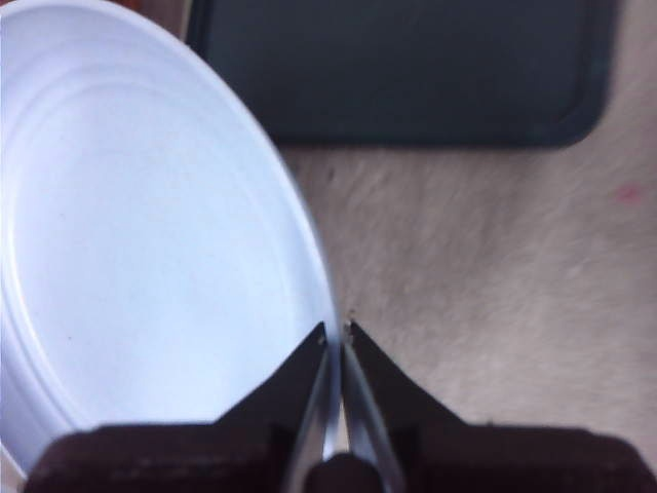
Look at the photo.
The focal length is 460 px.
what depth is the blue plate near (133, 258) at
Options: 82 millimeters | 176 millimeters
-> 176 millimeters
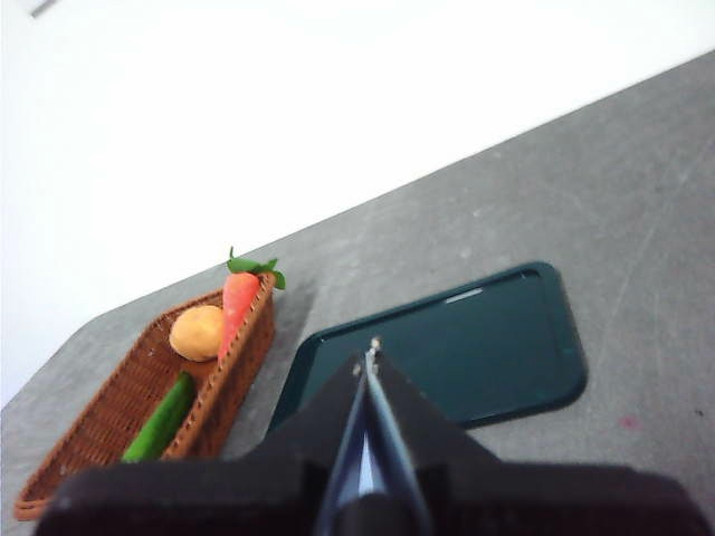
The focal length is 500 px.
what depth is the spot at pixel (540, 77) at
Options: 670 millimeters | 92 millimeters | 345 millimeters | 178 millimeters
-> 670 millimeters
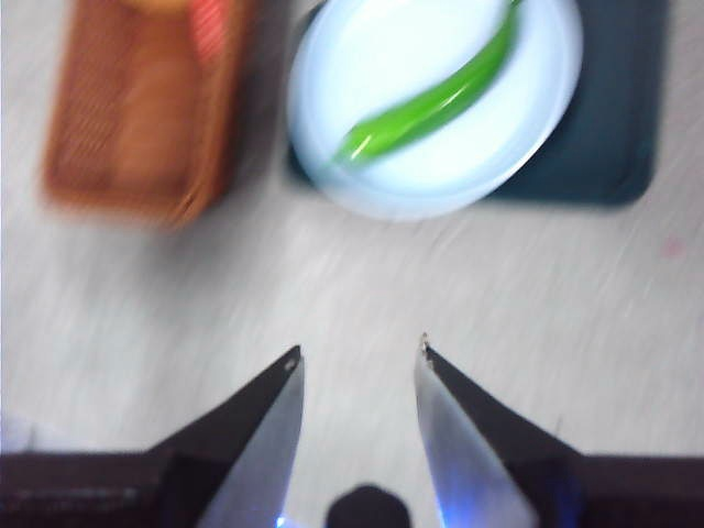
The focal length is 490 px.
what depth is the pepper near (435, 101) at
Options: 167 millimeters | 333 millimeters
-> 333 millimeters
